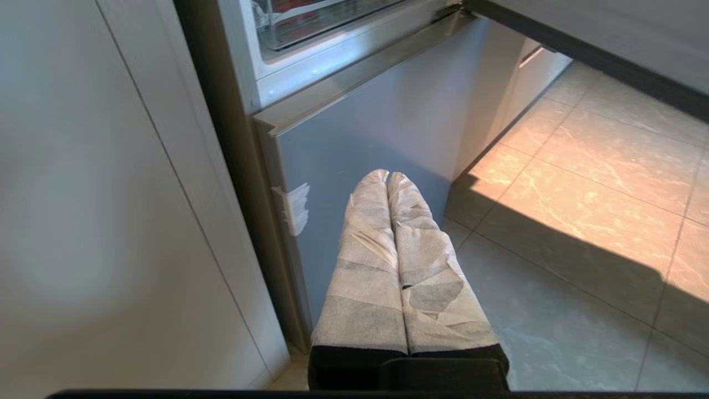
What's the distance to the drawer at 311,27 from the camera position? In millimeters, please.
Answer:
525 millimeters
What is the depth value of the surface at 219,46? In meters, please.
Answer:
0.399 meters
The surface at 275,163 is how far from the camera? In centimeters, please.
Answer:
46.3 centimeters
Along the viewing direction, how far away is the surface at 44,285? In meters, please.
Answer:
0.368 meters
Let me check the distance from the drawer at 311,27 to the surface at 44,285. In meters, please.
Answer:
0.452 meters
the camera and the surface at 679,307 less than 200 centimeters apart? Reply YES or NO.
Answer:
YES
